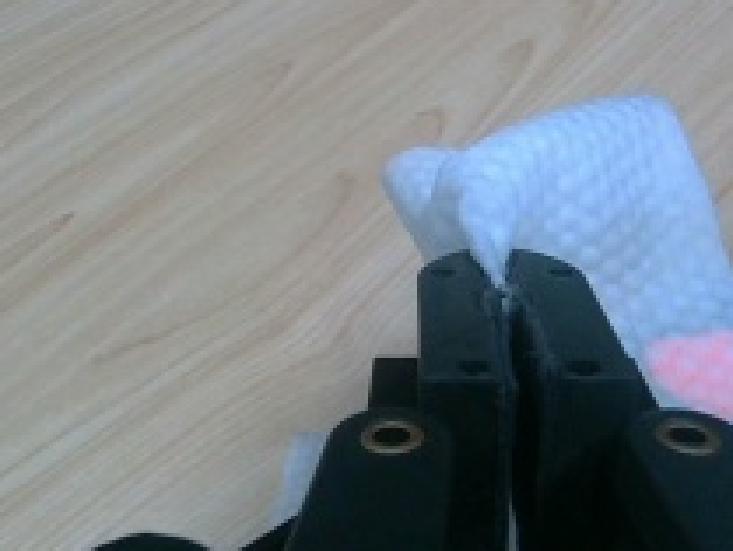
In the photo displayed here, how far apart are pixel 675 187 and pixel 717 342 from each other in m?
0.024

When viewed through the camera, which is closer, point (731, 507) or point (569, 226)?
point (731, 507)

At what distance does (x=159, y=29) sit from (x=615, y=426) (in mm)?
294

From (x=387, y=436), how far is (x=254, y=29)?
27.0 cm

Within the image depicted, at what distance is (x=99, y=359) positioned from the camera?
228 mm

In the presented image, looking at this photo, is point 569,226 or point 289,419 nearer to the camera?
point 569,226

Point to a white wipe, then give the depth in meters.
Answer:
(594,201), 0.099 meters

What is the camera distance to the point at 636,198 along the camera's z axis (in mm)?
102

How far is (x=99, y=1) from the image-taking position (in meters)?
0.339

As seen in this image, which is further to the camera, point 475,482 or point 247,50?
point 247,50

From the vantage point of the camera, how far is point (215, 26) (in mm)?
318

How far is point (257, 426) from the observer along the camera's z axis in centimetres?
20.8

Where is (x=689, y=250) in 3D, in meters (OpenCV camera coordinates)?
(0.044, -0.003, 0.101)

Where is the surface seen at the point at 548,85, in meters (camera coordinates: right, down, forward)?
(0.066, -0.068, 0.271)

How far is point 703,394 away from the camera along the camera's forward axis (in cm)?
9.0

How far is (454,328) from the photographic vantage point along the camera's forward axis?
0.084 meters

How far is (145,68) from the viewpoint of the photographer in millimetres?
307

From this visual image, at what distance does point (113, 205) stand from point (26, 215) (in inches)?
1.20
